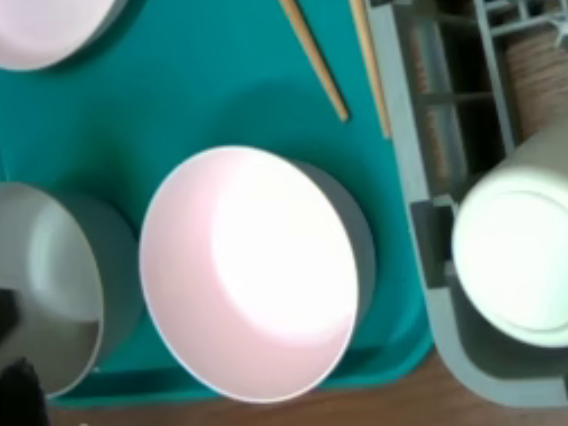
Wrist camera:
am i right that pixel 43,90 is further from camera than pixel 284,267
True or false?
True
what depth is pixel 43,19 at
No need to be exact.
~45 cm
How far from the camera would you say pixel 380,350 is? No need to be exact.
~36 cm
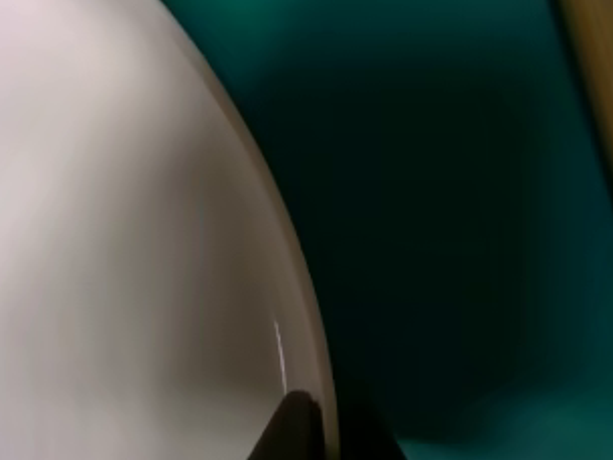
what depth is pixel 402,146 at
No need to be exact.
~10 cm
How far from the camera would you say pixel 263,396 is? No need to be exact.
~11 cm
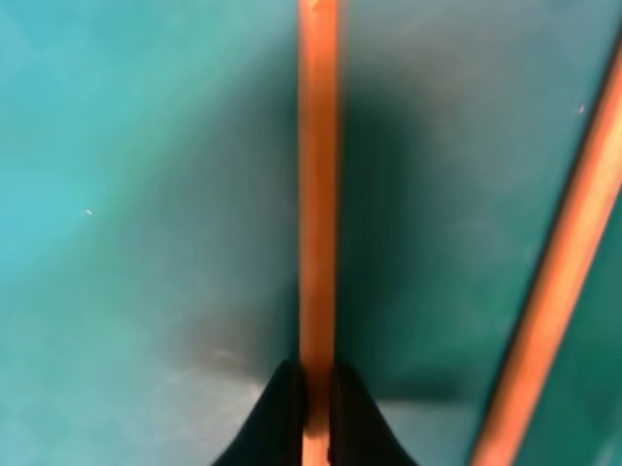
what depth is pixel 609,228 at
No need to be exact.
~8 cm
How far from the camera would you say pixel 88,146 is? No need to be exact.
~9 cm
